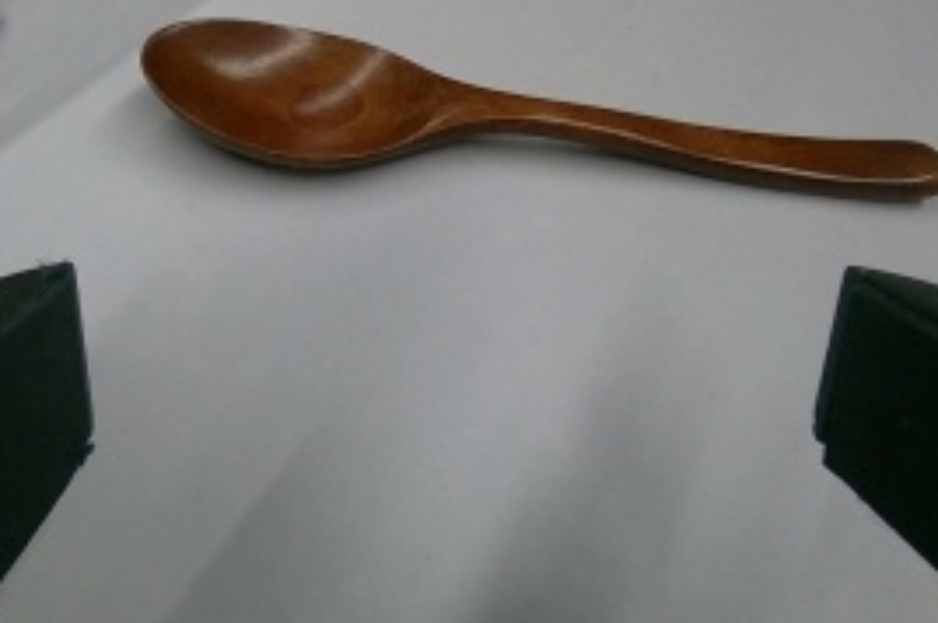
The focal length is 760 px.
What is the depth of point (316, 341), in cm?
14.5
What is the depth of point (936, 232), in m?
0.17
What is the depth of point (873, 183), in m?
0.17
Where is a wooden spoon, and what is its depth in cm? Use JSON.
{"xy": [484, 113], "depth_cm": 16.9}
